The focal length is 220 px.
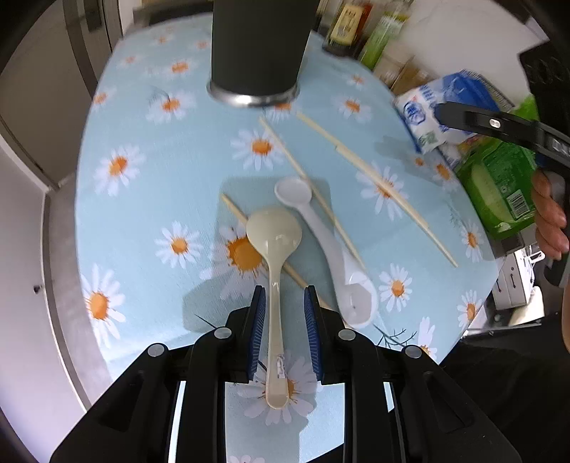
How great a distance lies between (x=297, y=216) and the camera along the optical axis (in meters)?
0.180

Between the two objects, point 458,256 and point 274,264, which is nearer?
point 274,264

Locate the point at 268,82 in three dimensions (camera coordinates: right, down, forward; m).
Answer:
(-0.019, -0.169, 0.194)

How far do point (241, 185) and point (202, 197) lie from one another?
35mm

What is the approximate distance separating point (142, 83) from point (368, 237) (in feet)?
1.187

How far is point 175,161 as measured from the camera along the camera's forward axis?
6.94 inches

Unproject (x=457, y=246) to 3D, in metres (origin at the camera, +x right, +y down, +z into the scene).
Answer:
(0.209, 0.010, 0.209)

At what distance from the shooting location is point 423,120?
0.239 meters

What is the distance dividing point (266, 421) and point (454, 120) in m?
0.249

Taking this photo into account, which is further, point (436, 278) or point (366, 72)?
point (366, 72)

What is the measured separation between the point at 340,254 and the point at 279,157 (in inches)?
4.18

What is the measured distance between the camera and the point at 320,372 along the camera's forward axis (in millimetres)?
68

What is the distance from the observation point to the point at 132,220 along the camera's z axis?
5.97 inches

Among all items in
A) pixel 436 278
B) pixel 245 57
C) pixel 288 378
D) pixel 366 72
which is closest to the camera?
pixel 288 378

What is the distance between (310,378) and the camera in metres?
0.140

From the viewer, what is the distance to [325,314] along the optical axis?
9.3cm

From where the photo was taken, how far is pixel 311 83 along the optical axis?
25.4 cm

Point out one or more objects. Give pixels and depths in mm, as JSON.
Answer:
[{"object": "cream spoon", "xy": [274, 249], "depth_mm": 153}]
